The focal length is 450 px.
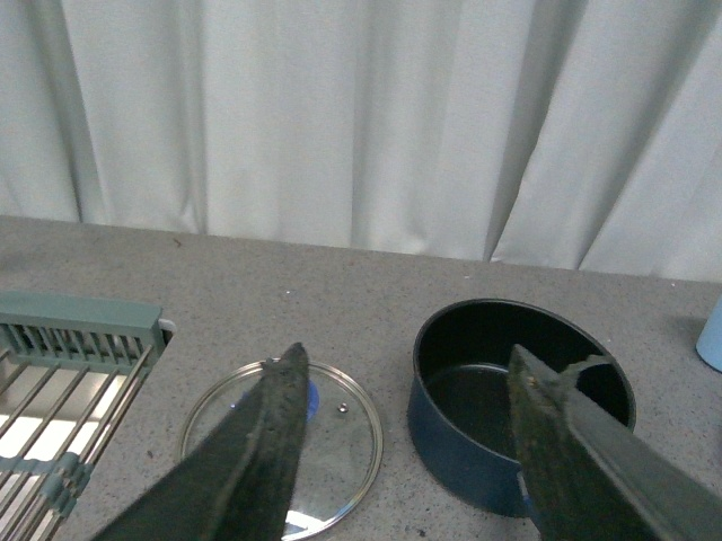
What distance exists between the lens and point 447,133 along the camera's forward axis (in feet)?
1.704

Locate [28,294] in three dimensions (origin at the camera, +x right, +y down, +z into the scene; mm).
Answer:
(-381, 20, 512)

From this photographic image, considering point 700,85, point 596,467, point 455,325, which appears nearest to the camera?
point 596,467

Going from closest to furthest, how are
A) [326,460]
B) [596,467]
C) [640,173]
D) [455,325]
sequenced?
[596,467] → [326,460] → [455,325] → [640,173]

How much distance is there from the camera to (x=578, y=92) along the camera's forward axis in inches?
18.92

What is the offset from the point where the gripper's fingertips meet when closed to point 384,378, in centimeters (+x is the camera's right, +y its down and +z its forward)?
(1.3, 8.1, 34.6)

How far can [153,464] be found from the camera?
360 mm

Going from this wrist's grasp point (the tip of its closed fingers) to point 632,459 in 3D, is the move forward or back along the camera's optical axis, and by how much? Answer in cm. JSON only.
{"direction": "back", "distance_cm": 3.6}

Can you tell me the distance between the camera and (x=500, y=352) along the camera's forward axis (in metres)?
0.444

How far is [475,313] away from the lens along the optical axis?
1.364 ft

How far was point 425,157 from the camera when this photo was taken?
555mm

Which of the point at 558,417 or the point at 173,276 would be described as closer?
the point at 558,417

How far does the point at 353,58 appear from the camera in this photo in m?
0.485

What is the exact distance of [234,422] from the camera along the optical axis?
7.3cm

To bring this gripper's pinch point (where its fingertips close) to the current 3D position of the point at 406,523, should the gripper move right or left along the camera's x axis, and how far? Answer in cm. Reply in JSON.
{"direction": "right", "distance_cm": 2.4}

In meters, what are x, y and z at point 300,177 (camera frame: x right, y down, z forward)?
(-0.076, -0.128, 0.574)

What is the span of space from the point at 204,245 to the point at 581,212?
508 mm

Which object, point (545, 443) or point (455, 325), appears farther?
point (455, 325)

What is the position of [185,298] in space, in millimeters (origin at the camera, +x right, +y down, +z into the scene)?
(-207, 24, 530)

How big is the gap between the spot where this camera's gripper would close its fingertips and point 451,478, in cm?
27.8

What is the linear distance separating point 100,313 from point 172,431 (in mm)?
189

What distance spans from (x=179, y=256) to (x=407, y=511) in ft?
1.403

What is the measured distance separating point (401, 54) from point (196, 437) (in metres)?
0.438

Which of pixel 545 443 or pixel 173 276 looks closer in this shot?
pixel 545 443

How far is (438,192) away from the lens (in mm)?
569

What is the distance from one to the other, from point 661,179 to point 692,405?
261 millimetres

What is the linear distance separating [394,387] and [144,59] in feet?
1.498
